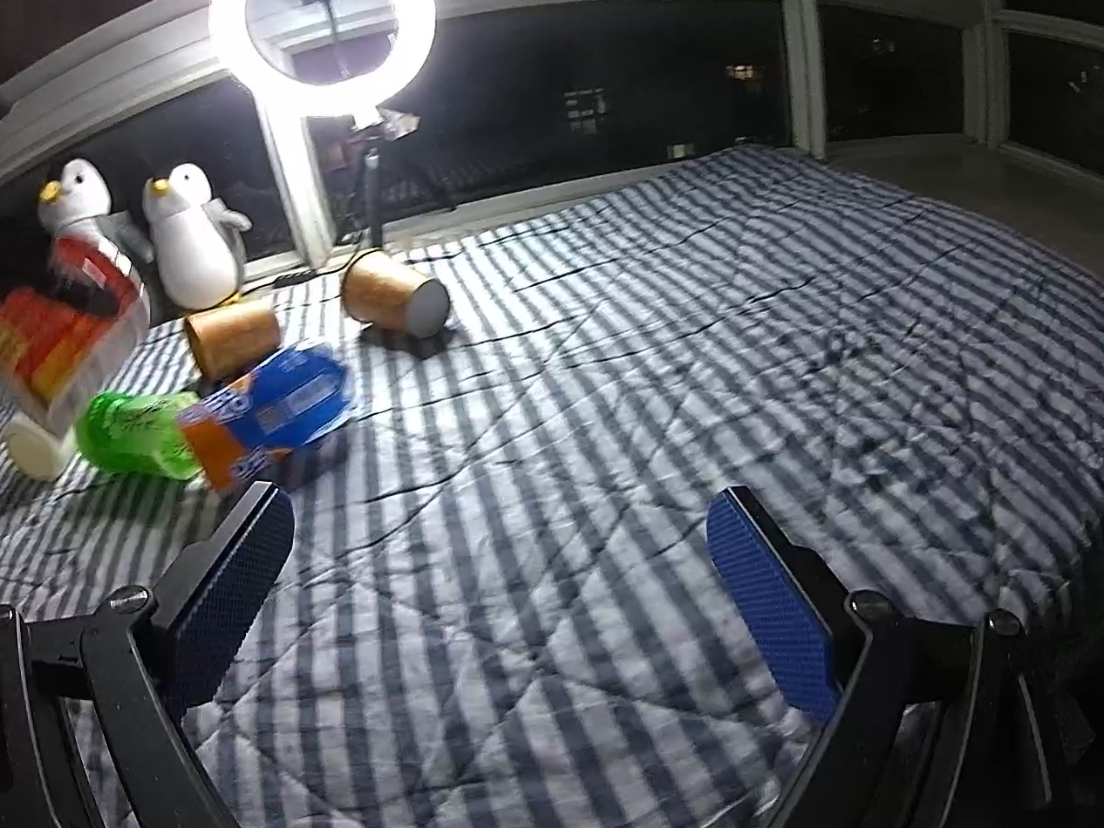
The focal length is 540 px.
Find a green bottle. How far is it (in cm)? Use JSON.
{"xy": [125, 431], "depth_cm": 32.6}
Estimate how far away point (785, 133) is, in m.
0.89
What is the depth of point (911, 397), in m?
0.28
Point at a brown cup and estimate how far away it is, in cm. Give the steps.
Location: (386, 294)
Opposite edges: (344, 272), (444, 325)
Span in the image = √((444 - 344)² + (325 - 272)²) = 113 px
Actual span ≈ 10.4 cm
Depth = focal length · actual span / span in the image = 540 · 10.4 / 113 = 49.7 cm
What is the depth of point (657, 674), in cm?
18.2
